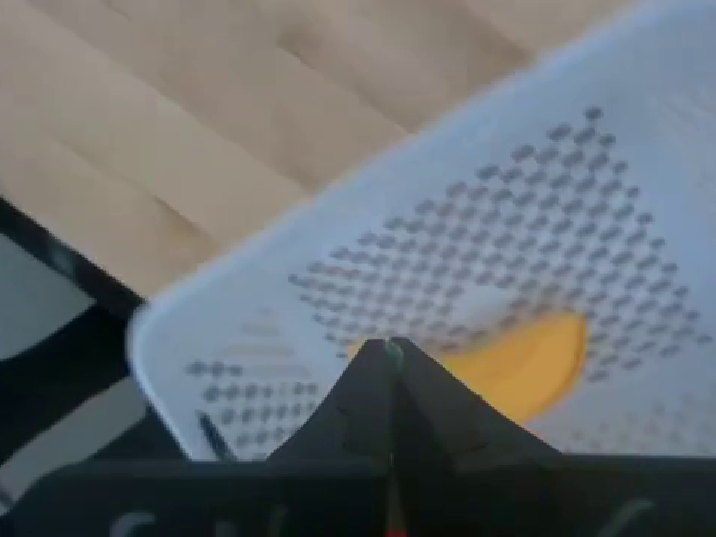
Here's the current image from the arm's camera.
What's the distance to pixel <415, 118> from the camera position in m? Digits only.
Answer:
0.194
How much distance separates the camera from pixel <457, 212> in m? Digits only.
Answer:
0.194
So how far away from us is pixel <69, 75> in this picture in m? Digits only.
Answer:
0.226
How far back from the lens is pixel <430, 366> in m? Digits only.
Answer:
0.089
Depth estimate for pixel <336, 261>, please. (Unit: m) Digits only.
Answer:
0.205
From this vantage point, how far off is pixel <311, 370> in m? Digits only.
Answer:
0.216
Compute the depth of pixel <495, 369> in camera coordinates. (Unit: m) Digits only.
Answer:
0.200
